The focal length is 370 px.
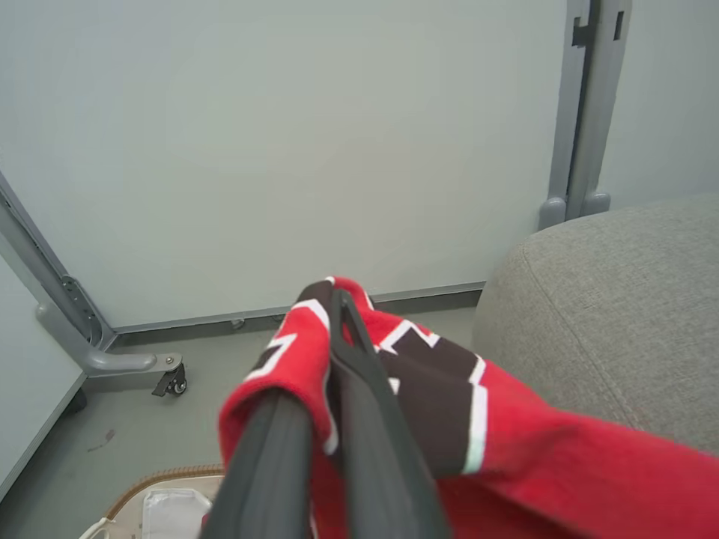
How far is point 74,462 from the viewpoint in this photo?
60.7 cm

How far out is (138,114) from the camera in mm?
538

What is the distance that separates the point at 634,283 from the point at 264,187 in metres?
0.515

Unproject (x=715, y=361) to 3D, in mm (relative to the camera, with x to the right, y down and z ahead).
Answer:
(209, 54, 231)

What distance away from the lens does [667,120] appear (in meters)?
0.587

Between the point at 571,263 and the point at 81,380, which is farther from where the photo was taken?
the point at 81,380

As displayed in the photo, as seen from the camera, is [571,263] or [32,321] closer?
[571,263]

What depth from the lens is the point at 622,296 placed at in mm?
293

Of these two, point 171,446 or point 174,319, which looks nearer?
point 171,446

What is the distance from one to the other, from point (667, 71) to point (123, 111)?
2.661 ft

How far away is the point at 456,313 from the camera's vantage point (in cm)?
79.5

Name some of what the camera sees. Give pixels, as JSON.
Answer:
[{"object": "jersey", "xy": [434, 405]}]

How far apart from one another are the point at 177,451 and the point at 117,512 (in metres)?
0.223

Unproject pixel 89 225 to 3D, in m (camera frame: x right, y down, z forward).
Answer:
(-0.522, -0.085, 0.644)

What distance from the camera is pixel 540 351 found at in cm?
31.2

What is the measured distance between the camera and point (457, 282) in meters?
0.748

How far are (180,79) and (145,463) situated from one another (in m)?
0.641

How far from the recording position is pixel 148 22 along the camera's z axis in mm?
469
